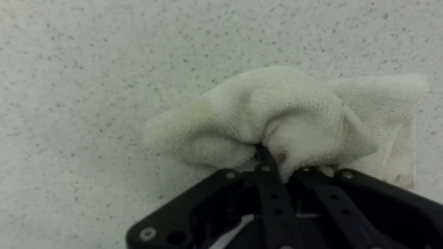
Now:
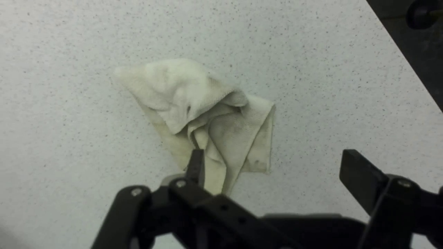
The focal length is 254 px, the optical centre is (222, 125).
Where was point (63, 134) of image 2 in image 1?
[79, 217]
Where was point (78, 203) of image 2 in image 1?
out of view
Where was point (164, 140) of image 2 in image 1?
hidden
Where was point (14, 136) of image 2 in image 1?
out of view
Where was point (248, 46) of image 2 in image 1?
out of view
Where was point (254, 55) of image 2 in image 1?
out of view
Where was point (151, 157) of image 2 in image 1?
hidden
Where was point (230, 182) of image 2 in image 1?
hidden
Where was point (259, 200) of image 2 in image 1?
hidden
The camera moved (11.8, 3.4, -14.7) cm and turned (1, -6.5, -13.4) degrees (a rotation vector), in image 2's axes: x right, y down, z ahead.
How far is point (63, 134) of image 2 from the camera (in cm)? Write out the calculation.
Same point in image 1: (79, 217)
Lens distortion: small
With the camera's turn undone = (79, 217) rotated by (-1, 6.5, 13.4) degrees = (97, 186)
Shift in y = 186 − 134 = 52 px
Pixels from centre = 186 − 125 = 61 px
Depth = (focal length × move down − pixels from centre × move ahead) / shift = (254 × 3.4 − 61 × (-14.7)) / 52 = (863.6 − (-896.7)) / 52 = 1760.3 / 52 = 33.9 cm
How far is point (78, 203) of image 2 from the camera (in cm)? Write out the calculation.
Same point in image 1: out of view, so can't triangulate
Estimated depth ≈ 38.0 cm
